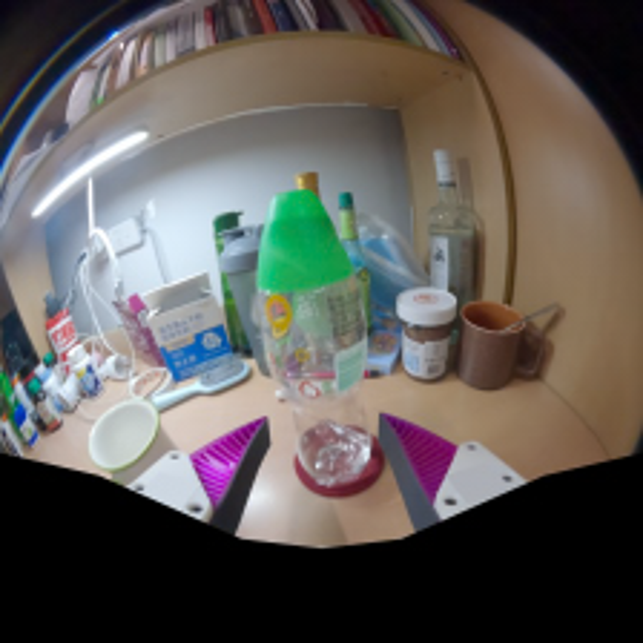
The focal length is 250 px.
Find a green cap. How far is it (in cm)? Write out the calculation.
Pixel: (299, 248)
Edge pixels: (262, 241), (340, 241)
Size in pixels = 340 - 262 = 78 px
True size: about 4.1 cm
Distance from the camera = focal length * true size / size in pixels = 250 * 4.1 / 78 = 13.1 cm
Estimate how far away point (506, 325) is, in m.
0.29
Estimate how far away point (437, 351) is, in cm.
28.5
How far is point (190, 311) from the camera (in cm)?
35.8
